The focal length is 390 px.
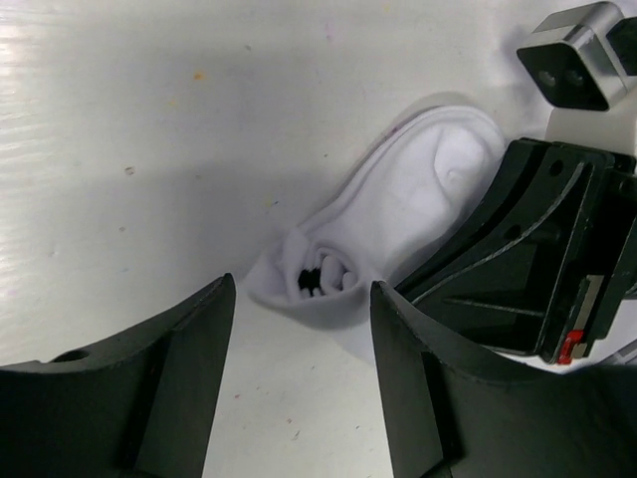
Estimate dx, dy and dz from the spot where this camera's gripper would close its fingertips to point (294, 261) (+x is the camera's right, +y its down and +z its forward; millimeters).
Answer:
(-5, -8, 42)

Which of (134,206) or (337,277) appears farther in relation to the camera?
(337,277)

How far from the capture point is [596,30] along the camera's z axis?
0.157 m

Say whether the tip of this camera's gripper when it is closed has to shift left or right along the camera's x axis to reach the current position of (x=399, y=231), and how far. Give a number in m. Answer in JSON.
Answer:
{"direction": "right", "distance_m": 0.052}

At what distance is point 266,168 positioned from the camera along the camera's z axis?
16.9 centimetres

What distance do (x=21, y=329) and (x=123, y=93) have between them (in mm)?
96

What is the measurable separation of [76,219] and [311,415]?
0.170 meters

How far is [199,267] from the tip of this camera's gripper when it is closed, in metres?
0.050

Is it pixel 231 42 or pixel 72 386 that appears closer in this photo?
pixel 72 386

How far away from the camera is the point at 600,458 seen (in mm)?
34

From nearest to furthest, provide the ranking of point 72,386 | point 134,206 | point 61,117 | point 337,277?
point 72,386
point 61,117
point 134,206
point 337,277

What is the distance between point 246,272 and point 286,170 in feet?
0.165

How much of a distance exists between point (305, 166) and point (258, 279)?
0.057 metres

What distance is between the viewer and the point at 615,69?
0.165 m

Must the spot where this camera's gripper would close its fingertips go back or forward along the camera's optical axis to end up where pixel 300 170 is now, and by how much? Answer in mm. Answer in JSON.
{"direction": "forward", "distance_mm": 28}

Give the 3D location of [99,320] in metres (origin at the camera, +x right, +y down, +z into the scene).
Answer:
(-0.088, 0.032, 0.157)

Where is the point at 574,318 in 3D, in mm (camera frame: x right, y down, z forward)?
(120, 36, 179)

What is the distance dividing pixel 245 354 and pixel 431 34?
18.2 centimetres

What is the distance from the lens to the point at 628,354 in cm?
46.8

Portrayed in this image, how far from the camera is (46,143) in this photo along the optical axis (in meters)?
0.129

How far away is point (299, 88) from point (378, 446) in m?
0.249

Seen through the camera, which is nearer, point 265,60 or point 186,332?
point 186,332

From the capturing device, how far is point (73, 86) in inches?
5.01

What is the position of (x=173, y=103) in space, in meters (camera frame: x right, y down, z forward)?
(-0.053, -0.051, 0.143)

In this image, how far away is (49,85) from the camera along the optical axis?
0.124 m

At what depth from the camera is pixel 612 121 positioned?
0.180 m

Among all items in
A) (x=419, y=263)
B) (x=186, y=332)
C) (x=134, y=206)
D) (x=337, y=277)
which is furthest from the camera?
(x=419, y=263)
